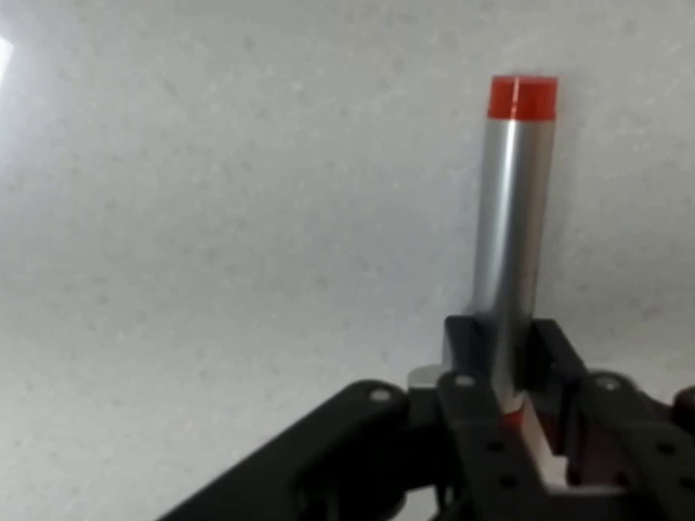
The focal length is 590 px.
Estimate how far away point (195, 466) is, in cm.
19.6
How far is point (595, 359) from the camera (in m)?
0.18
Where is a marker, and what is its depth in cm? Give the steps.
Location: (515, 209)
Edge pixels: (477, 238), (540, 245)
Span in the image = sqrt((540 - 477)^2 + (245 - 238)^2) = 63 px
Actual span: about 1.7 cm
Distance from the camera = focal length * actual span / span in the image = 590 * 1.7 / 63 = 15.9 cm
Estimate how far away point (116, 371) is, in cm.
18.2
